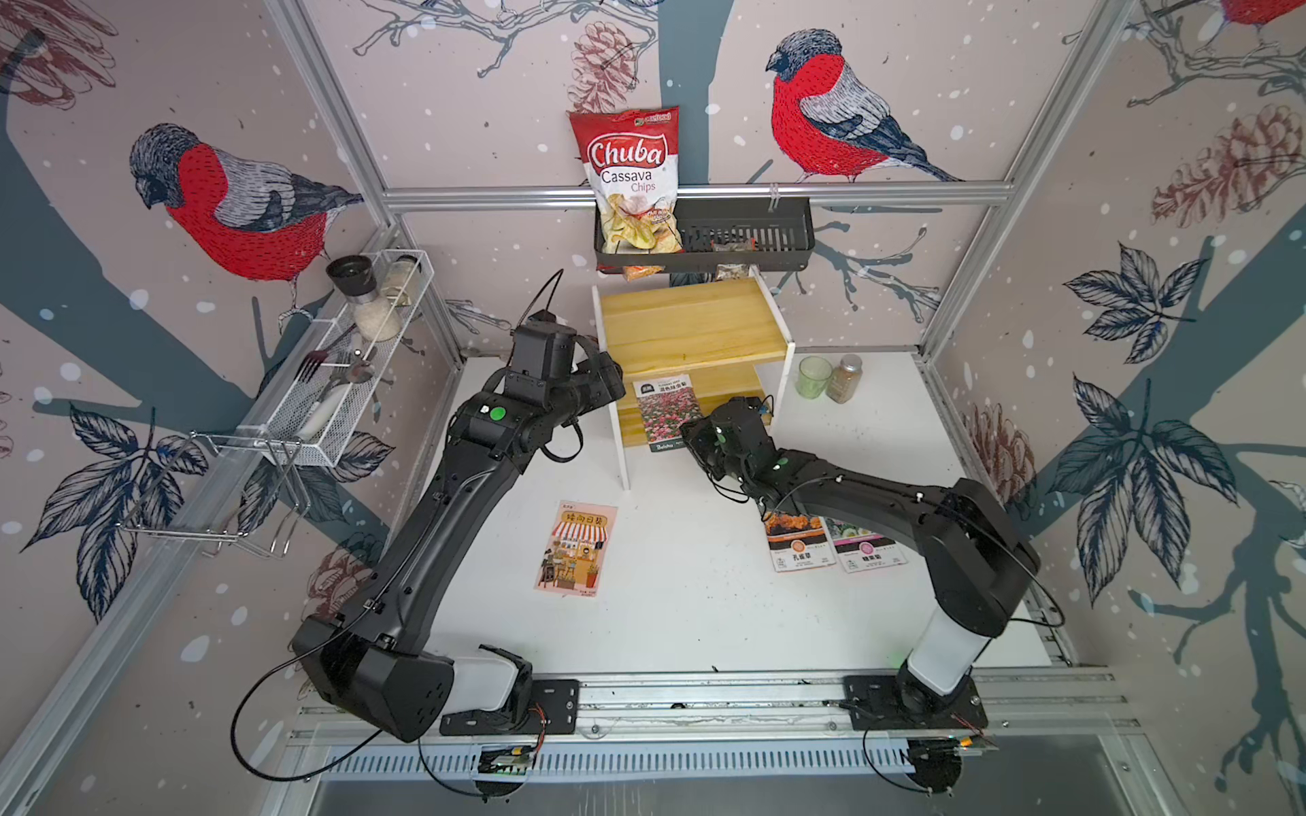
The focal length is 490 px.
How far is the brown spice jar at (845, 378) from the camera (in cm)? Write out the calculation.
Opposite edges: (834, 400), (856, 355)
Actual span ≈ 11.4 cm
Apparent span = √((856 − 834)² + (400 − 355)²) = 50 px
Depth = focal length × actual span / apparent span = 490 × 11.4 / 50 = 111.7 cm
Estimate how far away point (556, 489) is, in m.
0.99
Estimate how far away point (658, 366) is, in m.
0.75
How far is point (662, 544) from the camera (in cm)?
91.6
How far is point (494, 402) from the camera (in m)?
0.51
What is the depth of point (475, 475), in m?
0.46
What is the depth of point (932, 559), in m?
0.47
